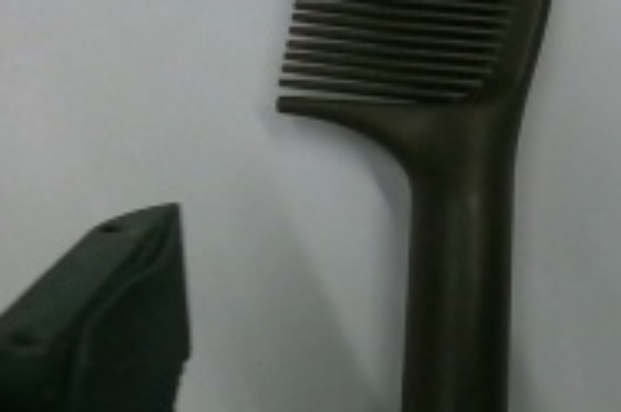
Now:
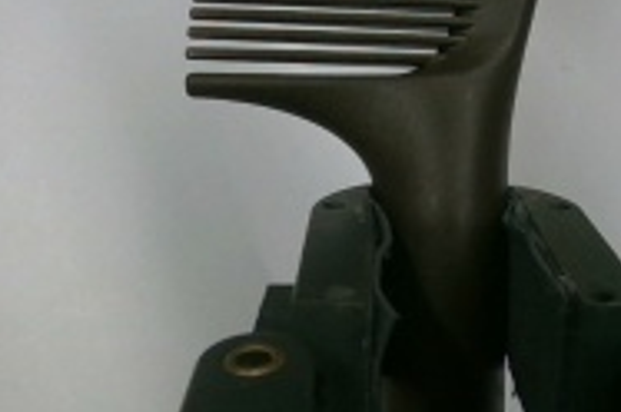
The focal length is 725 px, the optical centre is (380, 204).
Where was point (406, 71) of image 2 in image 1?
moved
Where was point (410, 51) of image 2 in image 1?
moved
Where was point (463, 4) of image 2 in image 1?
moved
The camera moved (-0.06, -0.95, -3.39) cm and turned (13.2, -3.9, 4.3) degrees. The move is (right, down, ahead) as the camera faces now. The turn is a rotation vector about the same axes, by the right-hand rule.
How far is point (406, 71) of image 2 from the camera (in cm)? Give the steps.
Same point in image 1: it moved, so can't triangulate
Depth by eye: about 9.6 cm
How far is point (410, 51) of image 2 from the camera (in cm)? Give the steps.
Same point in image 1: it moved, so can't triangulate
Depth by eye: about 9.7 cm
